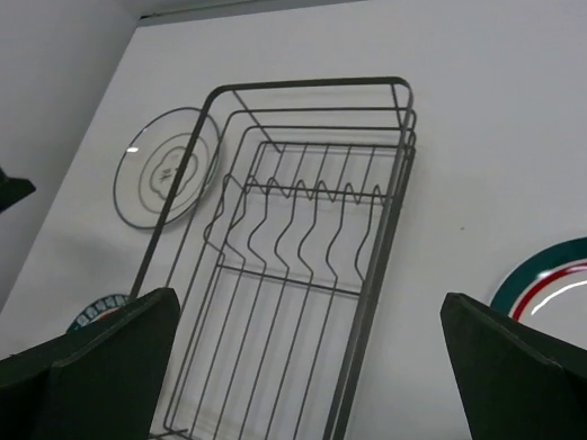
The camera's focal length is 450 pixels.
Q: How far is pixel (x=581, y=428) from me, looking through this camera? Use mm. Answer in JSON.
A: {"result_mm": 68}
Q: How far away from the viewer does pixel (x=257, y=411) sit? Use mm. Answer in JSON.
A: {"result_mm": 463}
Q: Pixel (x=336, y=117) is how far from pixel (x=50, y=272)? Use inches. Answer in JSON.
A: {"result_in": 20.3}
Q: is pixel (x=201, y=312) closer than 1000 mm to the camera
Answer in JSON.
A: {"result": true}
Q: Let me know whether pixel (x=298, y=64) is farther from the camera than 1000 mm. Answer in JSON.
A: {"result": false}
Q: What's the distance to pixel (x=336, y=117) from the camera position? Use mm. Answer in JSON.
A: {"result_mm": 566}
